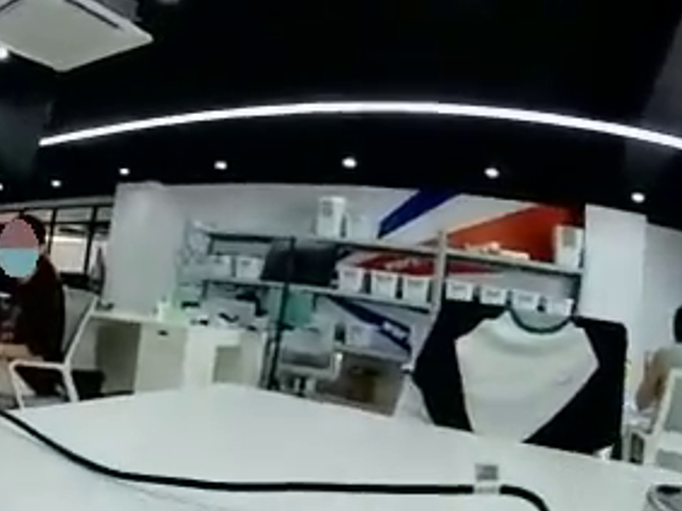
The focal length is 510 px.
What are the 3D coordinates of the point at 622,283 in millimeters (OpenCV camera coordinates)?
(2776, 102, 4419)

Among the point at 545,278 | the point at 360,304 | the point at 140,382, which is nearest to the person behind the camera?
the point at 140,382

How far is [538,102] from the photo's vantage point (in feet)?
12.413

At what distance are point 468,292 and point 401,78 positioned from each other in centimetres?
207.8

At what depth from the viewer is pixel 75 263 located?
16.157 feet

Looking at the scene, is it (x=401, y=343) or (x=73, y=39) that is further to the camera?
(x=401, y=343)

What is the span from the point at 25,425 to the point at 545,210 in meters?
5.172

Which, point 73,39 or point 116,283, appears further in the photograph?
point 116,283

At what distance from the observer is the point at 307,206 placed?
18.075 ft

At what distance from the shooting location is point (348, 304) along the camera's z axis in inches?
204.82

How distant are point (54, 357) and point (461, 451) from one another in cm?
190.0

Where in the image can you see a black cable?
(234,488)

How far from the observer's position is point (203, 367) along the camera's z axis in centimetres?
328.7

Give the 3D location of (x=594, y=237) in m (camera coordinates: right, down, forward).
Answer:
(2.530, -0.300, 4.619)

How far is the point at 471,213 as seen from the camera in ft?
16.881

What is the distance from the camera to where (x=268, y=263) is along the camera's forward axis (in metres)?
3.911

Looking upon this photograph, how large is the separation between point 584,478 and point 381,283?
4481 mm

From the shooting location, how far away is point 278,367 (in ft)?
12.955
